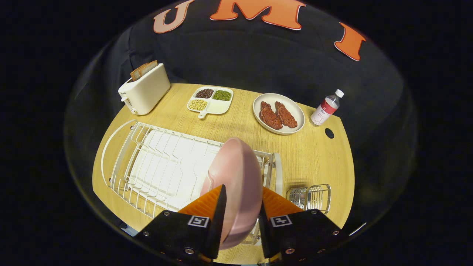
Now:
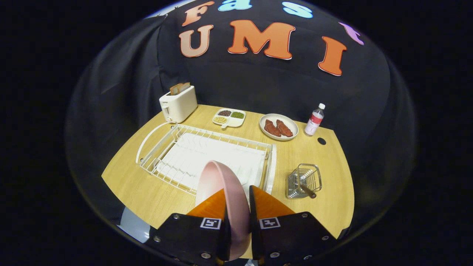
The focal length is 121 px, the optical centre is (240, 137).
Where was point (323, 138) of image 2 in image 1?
[331, 129]
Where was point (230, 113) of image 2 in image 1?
[212, 93]
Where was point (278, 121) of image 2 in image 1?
[277, 104]
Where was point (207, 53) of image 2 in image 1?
[184, 24]
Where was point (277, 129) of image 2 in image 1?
[277, 116]
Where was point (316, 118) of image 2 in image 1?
[329, 107]
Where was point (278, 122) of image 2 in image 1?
[277, 105]
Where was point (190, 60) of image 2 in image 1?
[164, 35]
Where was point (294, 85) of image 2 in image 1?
[300, 59]
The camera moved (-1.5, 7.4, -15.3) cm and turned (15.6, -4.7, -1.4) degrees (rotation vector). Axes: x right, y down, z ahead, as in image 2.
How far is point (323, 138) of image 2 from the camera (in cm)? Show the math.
Match in image 1: (331, 129)
Lens distortion: too large to triangulate
Depth ≈ 51.1 cm
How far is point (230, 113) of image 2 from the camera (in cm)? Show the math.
Match in image 1: (212, 93)
Lens distortion: too large to triangulate
Depth ≈ 62.8 cm
